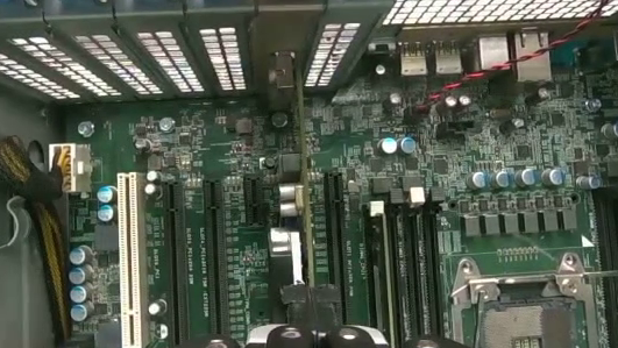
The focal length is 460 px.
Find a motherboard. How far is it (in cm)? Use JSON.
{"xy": [444, 214], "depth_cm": 23.8}
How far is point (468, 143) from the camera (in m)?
0.242
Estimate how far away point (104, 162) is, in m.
0.235
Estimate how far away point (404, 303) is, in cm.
23.2
